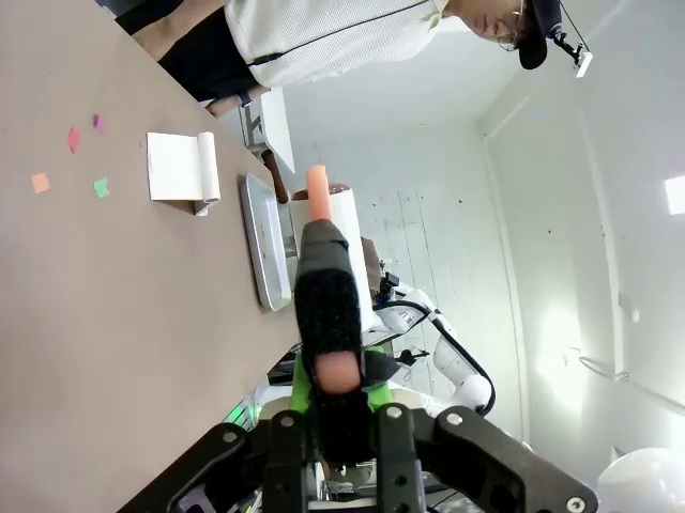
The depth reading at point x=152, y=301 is 45 centimeters.
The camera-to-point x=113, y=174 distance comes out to 39 centimeters.
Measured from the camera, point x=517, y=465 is 8 centimeters away.
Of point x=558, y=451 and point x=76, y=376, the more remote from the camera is point x=558, y=451.
